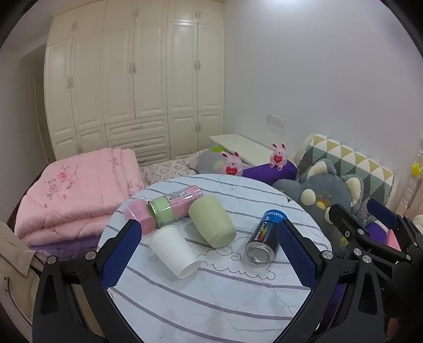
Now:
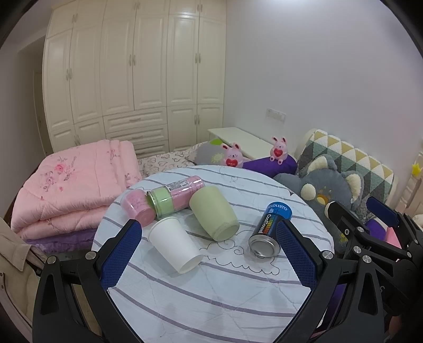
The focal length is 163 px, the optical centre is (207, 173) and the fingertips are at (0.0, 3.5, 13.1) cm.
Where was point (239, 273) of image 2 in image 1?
[235, 278]
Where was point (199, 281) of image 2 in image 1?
[197, 286]
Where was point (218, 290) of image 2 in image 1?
[215, 295]
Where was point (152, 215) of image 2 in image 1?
[153, 224]
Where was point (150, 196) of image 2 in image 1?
[151, 205]
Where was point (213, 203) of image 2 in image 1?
[211, 212]
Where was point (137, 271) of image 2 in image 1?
[139, 276]
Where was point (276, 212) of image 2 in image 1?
[272, 219]
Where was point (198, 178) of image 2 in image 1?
[197, 187]
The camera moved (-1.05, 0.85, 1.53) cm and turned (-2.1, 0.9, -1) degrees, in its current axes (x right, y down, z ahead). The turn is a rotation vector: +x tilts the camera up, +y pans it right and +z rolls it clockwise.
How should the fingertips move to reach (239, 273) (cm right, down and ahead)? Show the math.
Same point in image 1: (235, 278)
Lens distortion: too large to triangulate
Estimated depth ≈ 24.6 cm
Right of the camera ≈ 5.5 cm
Down from the camera ≈ 17.7 cm
Offset = (right, down, depth) − fingertips = (5.5, 17.7, 24.6) − (0.0, 3.5, 13.1) = (5.5, 14.2, 11.5) cm
Between the fingers? no
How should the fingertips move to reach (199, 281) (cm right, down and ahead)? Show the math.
Same point in image 1: (197, 286)
Lens distortion: too large to triangulate
Estimated depth ≈ 23.1 cm
Right of the camera ≈ -1.4 cm
Down from the camera ≈ 18.2 cm
Offset = (right, down, depth) − fingertips = (-1.4, 18.2, 23.1) − (0.0, 3.5, 13.1) = (-1.4, 14.7, 10.0) cm
Between the fingers? no
